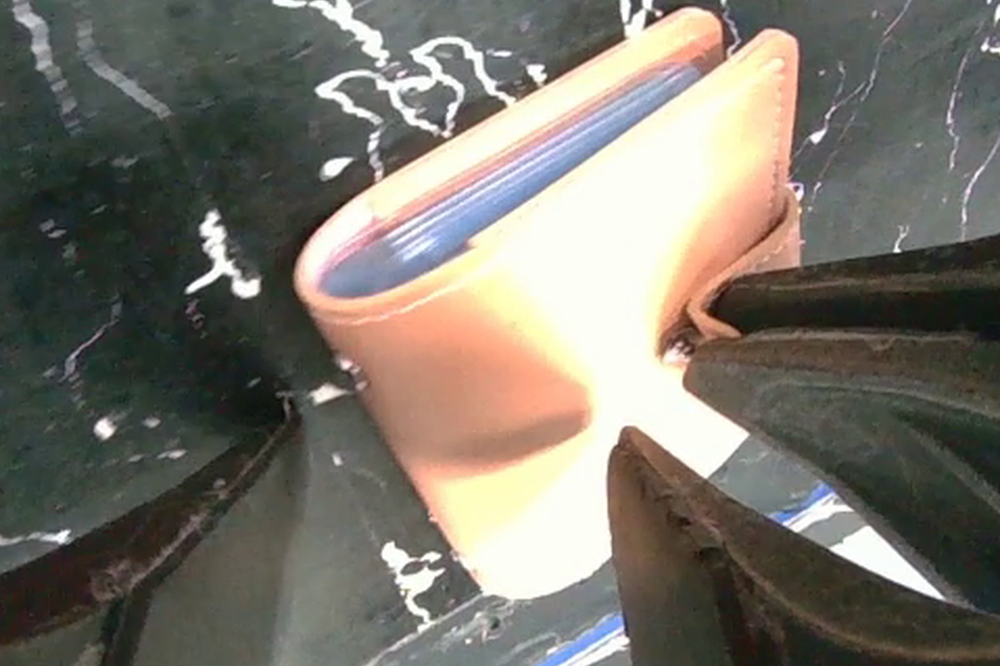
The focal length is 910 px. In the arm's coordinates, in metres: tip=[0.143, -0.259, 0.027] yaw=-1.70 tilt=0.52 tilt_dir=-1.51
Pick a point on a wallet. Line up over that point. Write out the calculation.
Wallet: at (508, 280)
Where the gripper would land: (449, 429)
Offset right in the image ≈ 0.005 m
Offset up in the image ≈ 0.038 m
Image right, in the arm's axes = (cos(yaw), sin(yaw)) = (cos(-1.70), sin(-1.70)) = (-0.129, -0.992)
Image up, in the arm's axes = (-sin(yaw), cos(yaw)) = (0.992, -0.129)
Move = offset right * image right + offset up * image up = 0.005 * (-0.129, -0.992) + 0.038 * (0.992, -0.129) = (0.037, -0.010) m
Goal = tip + move = (0.143, -0.259) + (0.037, -0.010) = (0.180, -0.269) m
Length of the move = sqrt(0.037^2 + (-0.010)^2) = 0.038 m
Lined up before moving (within 0.02 m)? 0.038 >= 0.02, so no
